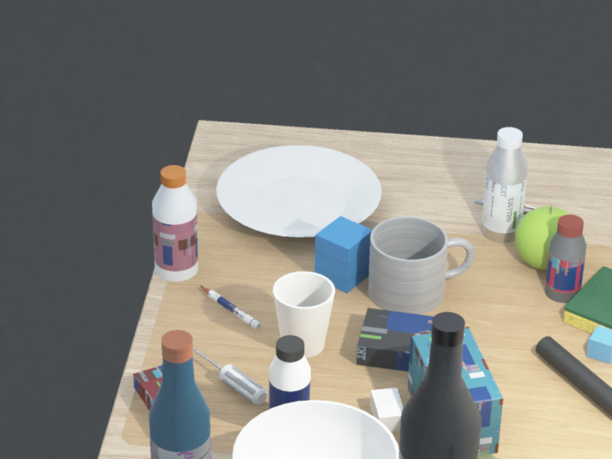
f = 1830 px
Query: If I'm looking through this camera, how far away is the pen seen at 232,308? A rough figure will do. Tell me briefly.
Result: 2.1 m or so.
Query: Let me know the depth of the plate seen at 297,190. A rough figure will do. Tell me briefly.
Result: The plate seen at 297,190 sits about 2.4 m away.
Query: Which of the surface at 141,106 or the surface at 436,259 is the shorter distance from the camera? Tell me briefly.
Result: The surface at 436,259.
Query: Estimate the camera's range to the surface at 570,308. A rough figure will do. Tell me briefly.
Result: That's 2.1 m.
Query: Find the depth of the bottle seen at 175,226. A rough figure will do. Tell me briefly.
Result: 2.2 m, roughly.
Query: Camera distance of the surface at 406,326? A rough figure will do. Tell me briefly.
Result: Close to 2.1 m.
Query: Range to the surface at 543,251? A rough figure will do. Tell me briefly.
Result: 2.2 m or so.
